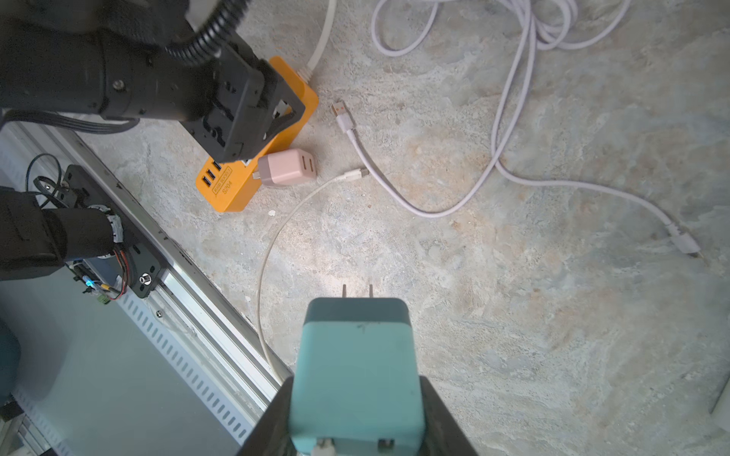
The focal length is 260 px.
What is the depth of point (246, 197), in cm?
29.8
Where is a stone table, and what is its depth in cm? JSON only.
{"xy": [553, 316], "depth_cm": 24.2}
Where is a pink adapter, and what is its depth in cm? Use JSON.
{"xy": [286, 167], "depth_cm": 25.3}
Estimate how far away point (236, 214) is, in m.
0.319
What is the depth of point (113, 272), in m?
0.368
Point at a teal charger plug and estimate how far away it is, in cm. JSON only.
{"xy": [355, 355], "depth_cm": 8.1}
